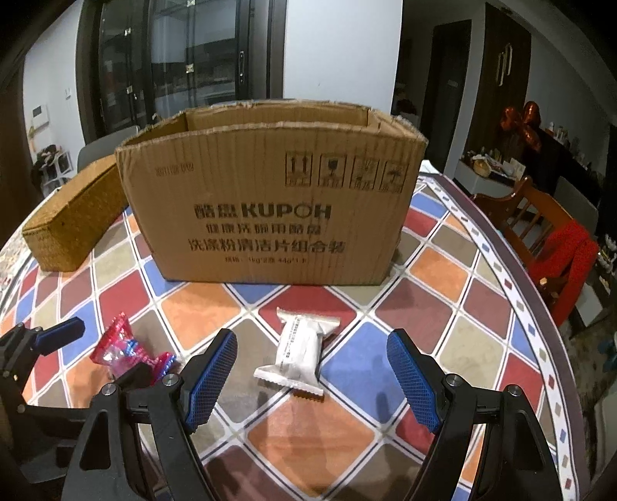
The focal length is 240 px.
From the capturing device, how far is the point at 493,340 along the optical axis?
7.36 inches

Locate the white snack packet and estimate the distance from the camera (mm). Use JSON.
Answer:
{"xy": [297, 355], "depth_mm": 156}

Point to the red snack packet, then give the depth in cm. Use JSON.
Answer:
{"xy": [123, 351], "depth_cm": 13.3}

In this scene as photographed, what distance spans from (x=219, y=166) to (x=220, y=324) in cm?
13.2

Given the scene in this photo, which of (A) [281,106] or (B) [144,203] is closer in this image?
(B) [144,203]

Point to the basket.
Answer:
(73, 224)

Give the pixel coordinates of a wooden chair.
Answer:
[545, 207]

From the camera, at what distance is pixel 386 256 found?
20.2cm

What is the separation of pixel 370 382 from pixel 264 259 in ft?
0.441

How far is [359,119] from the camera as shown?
0.237 metres

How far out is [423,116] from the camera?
254.3 cm

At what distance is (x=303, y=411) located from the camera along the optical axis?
149 mm

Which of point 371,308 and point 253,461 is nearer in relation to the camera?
point 253,461

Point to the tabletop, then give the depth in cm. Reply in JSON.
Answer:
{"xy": [463, 308], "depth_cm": 21.7}

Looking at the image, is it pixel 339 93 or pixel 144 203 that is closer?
pixel 144 203

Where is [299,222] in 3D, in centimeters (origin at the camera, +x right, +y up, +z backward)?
(-0.9, 3.1, -17.4)

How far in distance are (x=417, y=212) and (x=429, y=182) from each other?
6.57 inches

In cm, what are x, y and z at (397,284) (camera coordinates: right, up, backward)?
(9.0, -2.1, -23.8)

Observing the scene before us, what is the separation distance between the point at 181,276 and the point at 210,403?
17.2 cm

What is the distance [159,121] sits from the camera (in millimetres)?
1126

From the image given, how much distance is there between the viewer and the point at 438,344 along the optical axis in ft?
0.617

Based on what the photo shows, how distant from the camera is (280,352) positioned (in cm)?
15.9
